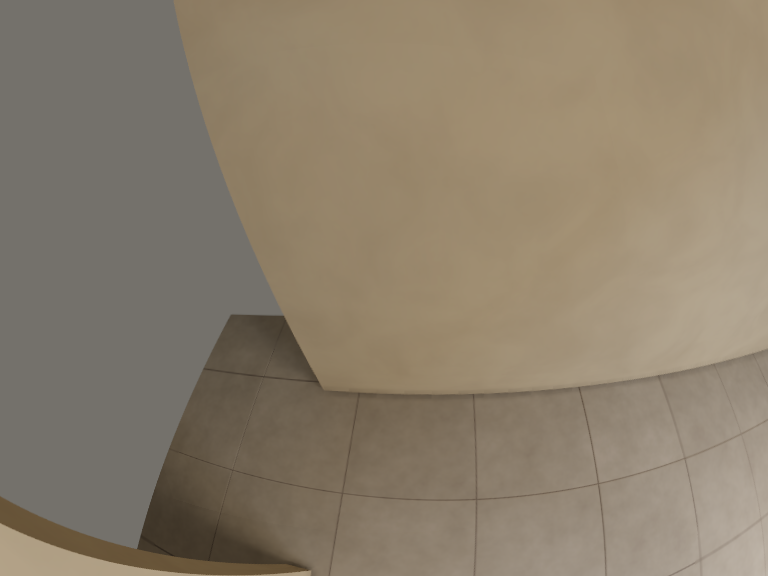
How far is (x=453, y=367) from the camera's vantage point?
1.339 meters

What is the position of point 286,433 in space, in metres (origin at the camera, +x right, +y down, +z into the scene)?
(-0.506, 0.755, 1.443)

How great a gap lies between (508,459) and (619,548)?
2.469 feet

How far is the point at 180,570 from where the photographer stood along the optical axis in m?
0.357

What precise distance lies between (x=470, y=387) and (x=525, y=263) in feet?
2.583

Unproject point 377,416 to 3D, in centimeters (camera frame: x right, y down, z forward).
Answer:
(-3.3, 64.6, 147.6)

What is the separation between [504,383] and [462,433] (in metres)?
0.319

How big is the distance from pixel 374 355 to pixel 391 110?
3.230ft

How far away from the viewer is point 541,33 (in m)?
0.464

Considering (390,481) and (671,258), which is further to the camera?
(390,481)

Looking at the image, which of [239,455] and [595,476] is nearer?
[595,476]

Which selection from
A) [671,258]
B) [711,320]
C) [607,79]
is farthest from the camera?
[711,320]

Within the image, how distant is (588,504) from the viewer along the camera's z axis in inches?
37.28

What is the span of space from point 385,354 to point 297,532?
0.935 metres

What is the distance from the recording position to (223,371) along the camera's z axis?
5.822ft

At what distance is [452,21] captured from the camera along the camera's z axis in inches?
19.13

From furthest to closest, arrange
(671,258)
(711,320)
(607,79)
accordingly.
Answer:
(711,320) > (671,258) > (607,79)

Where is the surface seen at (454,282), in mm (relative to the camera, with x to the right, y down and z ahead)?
(230, -18, 998)

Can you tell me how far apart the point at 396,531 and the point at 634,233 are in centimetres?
145.0

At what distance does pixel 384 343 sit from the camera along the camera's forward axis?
1.263m

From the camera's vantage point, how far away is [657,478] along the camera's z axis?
2.964ft

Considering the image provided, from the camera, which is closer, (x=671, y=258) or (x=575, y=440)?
(x=671, y=258)

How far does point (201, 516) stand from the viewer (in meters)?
1.083
